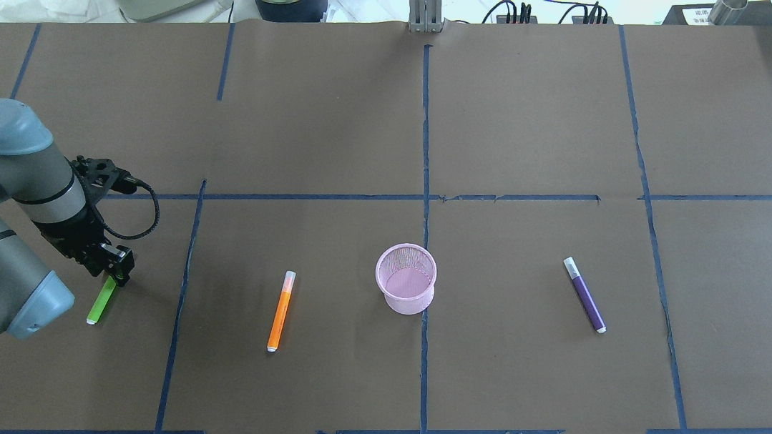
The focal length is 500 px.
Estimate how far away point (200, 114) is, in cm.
95.9
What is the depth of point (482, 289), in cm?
83.4
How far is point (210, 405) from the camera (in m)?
0.766
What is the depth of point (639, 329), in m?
0.818
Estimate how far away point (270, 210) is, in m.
0.888
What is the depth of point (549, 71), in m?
0.995
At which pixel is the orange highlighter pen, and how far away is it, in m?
(277, 324), 0.803 m
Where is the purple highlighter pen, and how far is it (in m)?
(584, 294), 0.827 m
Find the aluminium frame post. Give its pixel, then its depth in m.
(425, 16), 0.996 m
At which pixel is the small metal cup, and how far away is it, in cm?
(724, 12), 107.5 cm
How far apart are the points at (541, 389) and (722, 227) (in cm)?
44.1
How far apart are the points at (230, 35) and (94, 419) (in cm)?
75.3
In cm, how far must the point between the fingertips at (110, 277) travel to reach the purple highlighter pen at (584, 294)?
78.6
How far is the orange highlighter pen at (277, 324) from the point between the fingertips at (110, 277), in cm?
29.8
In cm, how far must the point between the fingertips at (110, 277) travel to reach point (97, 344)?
11.1
